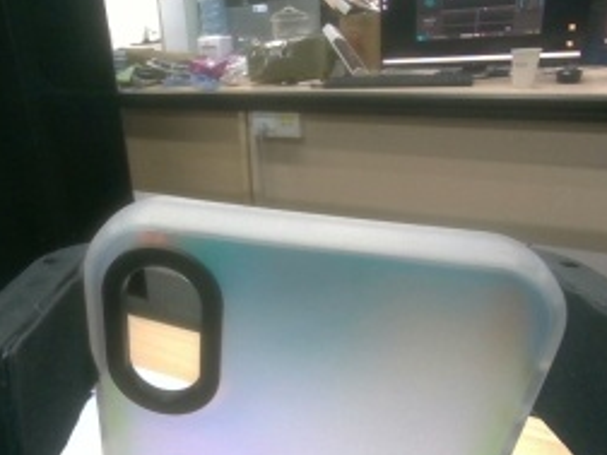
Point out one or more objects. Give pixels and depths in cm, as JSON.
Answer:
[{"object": "phone case", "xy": [321, 369], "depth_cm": 8.3}]

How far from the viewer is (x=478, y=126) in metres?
1.505

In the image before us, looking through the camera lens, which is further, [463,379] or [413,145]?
[413,145]

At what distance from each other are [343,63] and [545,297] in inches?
72.56

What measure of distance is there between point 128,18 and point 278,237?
3112mm

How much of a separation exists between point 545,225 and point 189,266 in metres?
1.626

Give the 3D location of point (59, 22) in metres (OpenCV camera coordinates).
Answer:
(-0.649, -0.544, 1.334)

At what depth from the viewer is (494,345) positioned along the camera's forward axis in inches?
3.16

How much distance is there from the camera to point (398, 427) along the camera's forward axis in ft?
0.286

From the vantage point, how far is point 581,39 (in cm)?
169.3

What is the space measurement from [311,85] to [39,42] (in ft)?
2.671

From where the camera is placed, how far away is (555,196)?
1.501 m

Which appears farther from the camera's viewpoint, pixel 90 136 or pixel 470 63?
pixel 470 63

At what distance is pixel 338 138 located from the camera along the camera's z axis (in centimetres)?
166.9

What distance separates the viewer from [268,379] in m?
0.083

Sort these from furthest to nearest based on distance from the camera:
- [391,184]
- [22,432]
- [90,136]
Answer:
[391,184] > [90,136] > [22,432]

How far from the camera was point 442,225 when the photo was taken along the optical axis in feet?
5.441

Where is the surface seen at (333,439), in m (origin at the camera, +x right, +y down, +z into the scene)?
(0.005, 0.036, 0.088)
